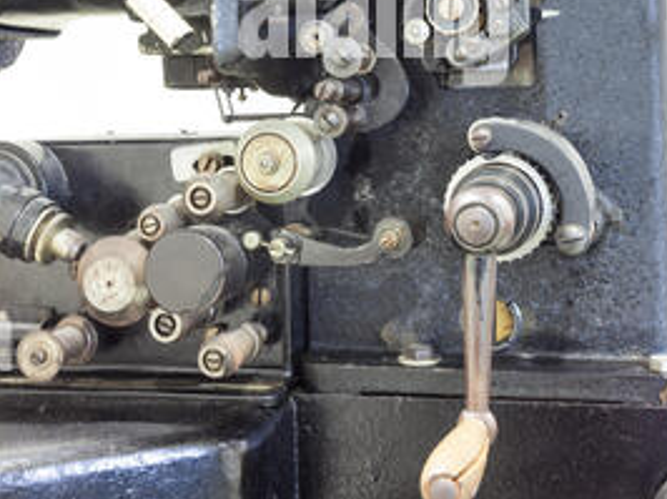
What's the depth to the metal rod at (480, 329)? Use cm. Roughly 86.6 centimetres.
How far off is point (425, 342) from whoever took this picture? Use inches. Depth: 39.0 inches.
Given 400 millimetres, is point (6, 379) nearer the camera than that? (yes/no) No.
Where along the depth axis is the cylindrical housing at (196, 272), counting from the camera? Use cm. 89.6 centimetres, roughly.
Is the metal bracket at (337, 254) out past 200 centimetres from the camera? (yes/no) No.
